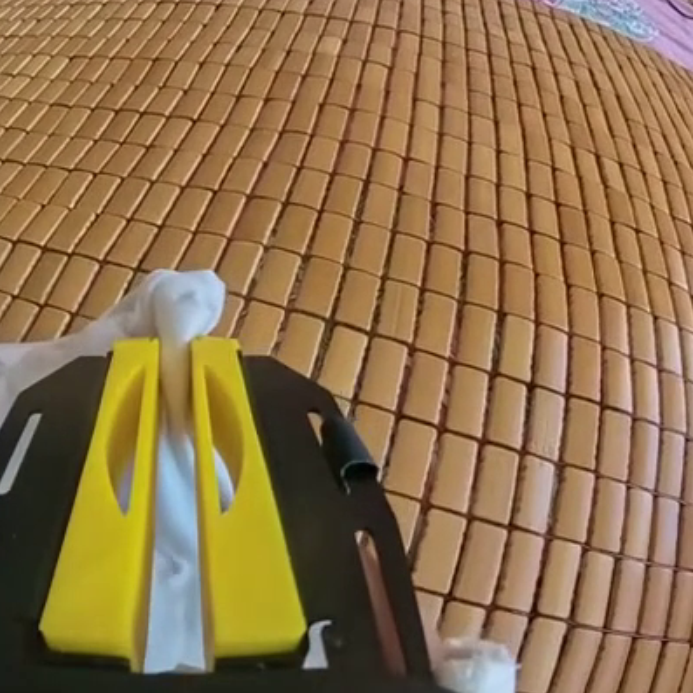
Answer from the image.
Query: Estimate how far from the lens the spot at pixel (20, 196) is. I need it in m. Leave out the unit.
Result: 0.274
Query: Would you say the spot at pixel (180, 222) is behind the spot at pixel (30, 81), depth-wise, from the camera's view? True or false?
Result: False.
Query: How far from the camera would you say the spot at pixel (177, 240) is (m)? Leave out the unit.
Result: 0.270
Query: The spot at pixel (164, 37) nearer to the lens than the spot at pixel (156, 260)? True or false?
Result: False.
